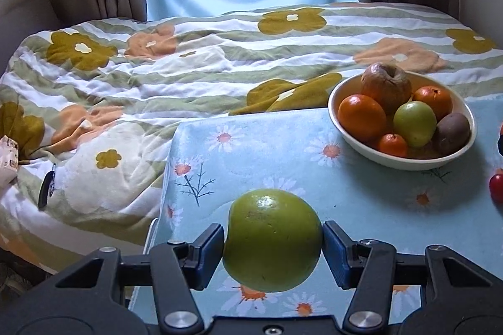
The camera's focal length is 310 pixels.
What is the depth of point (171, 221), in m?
0.321
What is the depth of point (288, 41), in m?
1.011
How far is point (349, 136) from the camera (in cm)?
34.1
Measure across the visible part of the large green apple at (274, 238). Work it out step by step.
Actual size ≈ 4.8 cm
Opposite edges: (266, 292), (282, 190)
Size in pixels = √((282 − 266)² + (292 − 190)²) = 103 px
